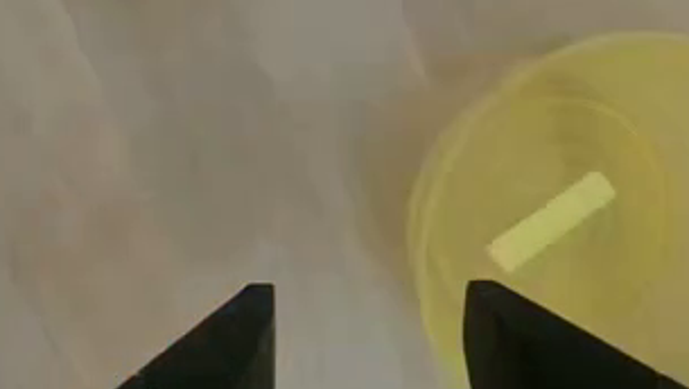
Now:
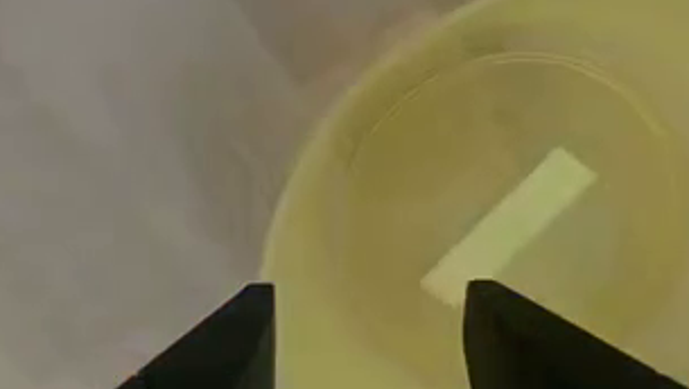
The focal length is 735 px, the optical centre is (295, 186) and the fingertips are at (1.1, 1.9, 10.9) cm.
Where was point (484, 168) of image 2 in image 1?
[545, 174]
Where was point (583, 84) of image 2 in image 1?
[616, 127]
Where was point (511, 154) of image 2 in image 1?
[564, 168]
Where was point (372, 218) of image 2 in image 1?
[463, 195]
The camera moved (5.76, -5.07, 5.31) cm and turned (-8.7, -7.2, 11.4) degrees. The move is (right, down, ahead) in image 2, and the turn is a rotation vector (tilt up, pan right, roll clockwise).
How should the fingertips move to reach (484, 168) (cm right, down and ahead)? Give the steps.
In image 1: (545, 174)
Lens distortion: small
Corrected for the turn = (545, 174) rotated by (8.7, 7.2, -11.4) degrees = (639, -5)
Shift in y = -5 - 168 = -173 px
Pixels from centre = -5 - 186 = -191 px
Depth = (focal length × move down - pixels from centre × move ahead) / shift = (735 × (-5.07) - (-191) × 5.31) / (-173) = (-3726.45 - (-1014.21)) / (-173) = -2712.24 / (-173) = 15.7 cm
Right of the camera = (x - centre x) × depth / focal length = (484 - 295) × 15.7 / 735 = 4.0 cm
Down from the camera = (y - centre y) × depth / focal length = (168 - 186) × 15.7 / 735 = -0.4 cm
Offset = (right, down, depth) - fingertips = (4.0, -0.4, 15.7) - (1.1, 1.9, 10.9) = (2.9, -2.3, 4.8) cm
Between the fingers? no
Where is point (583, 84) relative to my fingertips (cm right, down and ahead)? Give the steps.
In image 1: (616, 127)
Lens distortion: small
Corrected for the turn = (616, 127) rotated by (8.7, 7.2, -11.4) degrees = (713, -74)
Shift in y = -74 - 84 = -158 px
Pixels from centre = -74 - 186 = -260 px
Depth = (focal length × move down - pixels from centre × move ahead) / shift = (735 × (-5.07) - (-260) × 5.31) / (-158) = (-3726.45 - (-1380.6)) / (-158) = -2345.85 / (-158) = 14.8 cm
Right of the camera = (x - centre x) × depth / focal length = (583 - 295) × 14.8 / 735 = 5.8 cm
Down from the camera = (y - centre y) × depth / focal length = (84 - 186) × 14.8 / 735 = -2.1 cm
Offset = (right, down, depth) - fingertips = (5.8, -2.1, 14.8) - (1.1, 1.9, 10.9) = (4.7, -4.0, 3.9) cm
Between the fingers? no
